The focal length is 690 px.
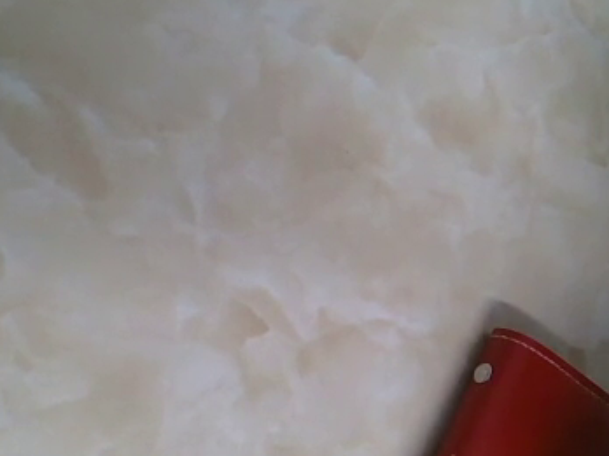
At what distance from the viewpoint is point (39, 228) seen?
0.15 metres

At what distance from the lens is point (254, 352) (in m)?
0.18

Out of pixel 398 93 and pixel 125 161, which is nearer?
pixel 125 161

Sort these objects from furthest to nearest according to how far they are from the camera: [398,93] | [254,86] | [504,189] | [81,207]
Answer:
[504,189]
[398,93]
[254,86]
[81,207]

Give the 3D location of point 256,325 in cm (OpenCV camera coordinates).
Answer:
(-1.3, 2.6, 18.2)

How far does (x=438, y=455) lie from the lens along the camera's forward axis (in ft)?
0.69

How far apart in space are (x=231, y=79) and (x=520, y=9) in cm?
10.5

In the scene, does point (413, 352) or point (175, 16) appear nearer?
point (175, 16)

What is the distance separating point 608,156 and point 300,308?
0.441 ft

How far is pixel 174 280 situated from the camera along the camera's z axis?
170mm

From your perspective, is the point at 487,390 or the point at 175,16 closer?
the point at 175,16

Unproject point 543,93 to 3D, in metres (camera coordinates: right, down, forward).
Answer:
(0.077, -0.043, 0.236)

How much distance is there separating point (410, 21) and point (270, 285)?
0.285ft

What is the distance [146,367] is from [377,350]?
0.07 metres

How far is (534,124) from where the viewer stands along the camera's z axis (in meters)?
0.23

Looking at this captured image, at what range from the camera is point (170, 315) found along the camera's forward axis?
16.9cm

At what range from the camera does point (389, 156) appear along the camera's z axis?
20.3 cm

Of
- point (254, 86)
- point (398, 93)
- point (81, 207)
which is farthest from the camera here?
point (398, 93)

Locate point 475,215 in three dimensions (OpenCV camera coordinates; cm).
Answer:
(5.3, -0.3, 22.2)

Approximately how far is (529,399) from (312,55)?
122mm

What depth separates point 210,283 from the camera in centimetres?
17.5

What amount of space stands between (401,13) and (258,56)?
0.05 m

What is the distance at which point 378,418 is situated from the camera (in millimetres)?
204
